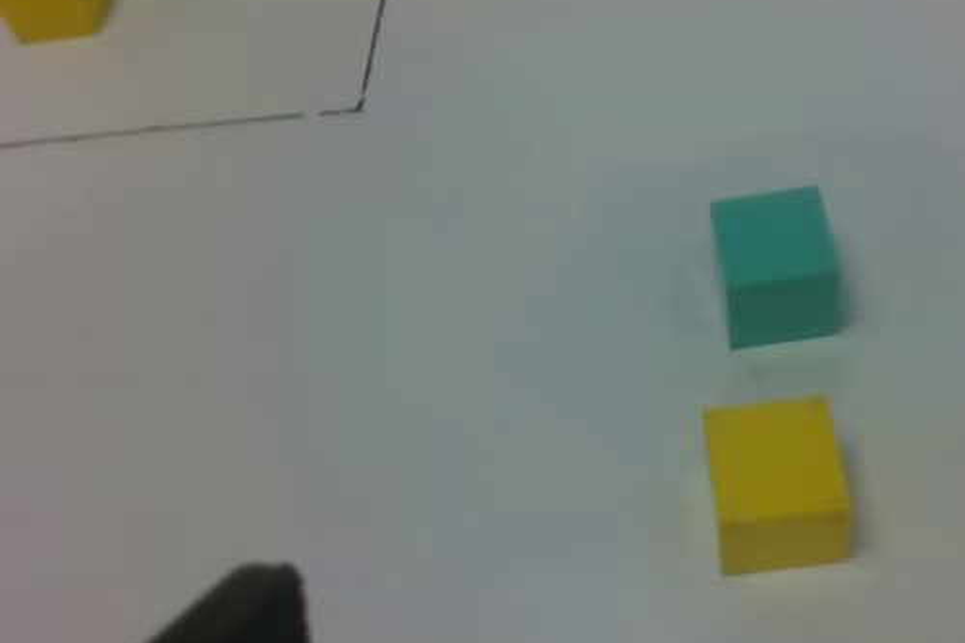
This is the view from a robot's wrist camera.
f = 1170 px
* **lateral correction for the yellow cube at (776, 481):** right
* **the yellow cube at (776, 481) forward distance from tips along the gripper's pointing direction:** 0.193 m
